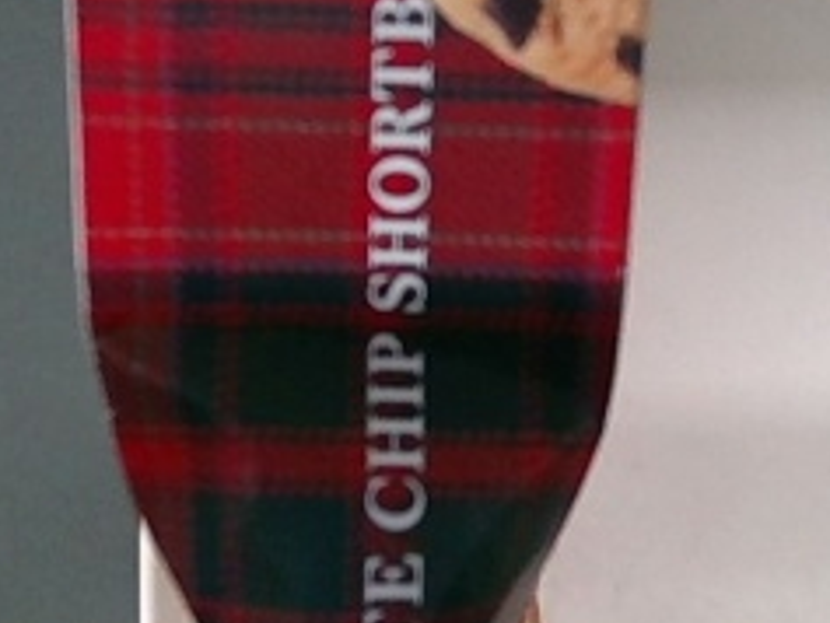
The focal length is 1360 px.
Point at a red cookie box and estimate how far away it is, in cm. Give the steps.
Location: (355, 243)
Endpoints: (89, 292), (621, 292)
Apparent size = 621 - 89 = 532 px
True size ~ 3.3 cm
Distance = focal length * true size / apparent size = 1360 * 3.3 / 532 = 8.4 cm
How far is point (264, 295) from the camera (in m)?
0.083
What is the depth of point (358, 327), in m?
0.083
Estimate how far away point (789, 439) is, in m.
0.268
